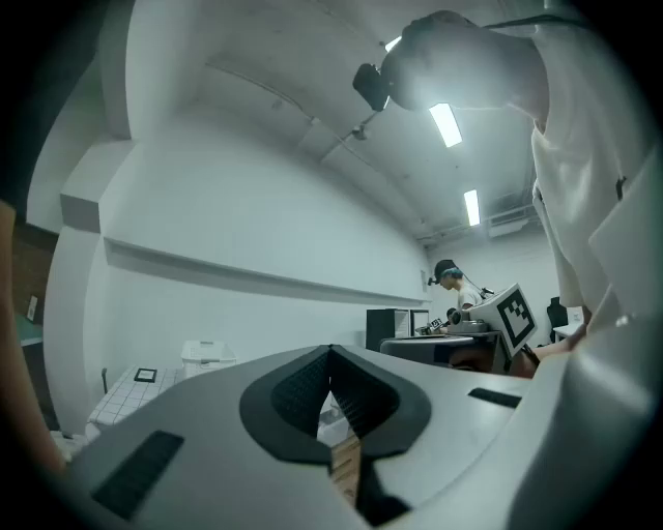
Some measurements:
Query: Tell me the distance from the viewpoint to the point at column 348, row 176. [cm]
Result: 219.9 centimeters from the camera.
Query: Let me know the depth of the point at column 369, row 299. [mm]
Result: Maybe 2096 millimeters.
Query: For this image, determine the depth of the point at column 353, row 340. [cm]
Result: I'd say 176.8 centimeters.
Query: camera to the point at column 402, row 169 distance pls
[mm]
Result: About 2012 millimeters.
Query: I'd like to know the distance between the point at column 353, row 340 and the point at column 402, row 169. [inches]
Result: About 98.2 inches, straight-line.
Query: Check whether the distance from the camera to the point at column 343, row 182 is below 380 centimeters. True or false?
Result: true
